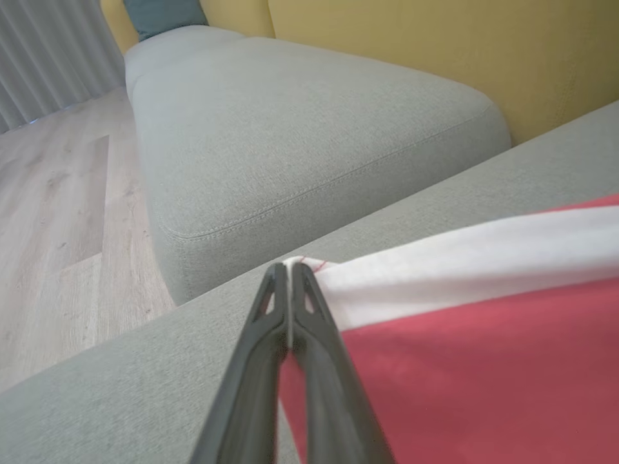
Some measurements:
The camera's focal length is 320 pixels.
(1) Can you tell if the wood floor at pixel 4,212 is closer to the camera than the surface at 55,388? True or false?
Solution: false
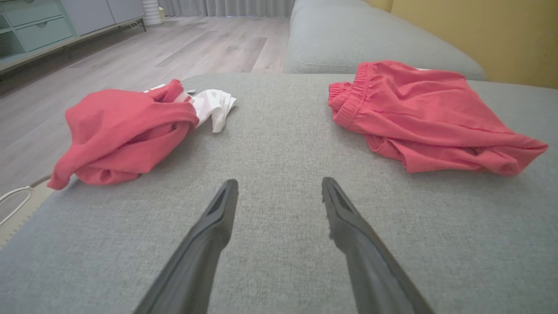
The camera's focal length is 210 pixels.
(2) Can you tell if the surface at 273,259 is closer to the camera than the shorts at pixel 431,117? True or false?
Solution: true
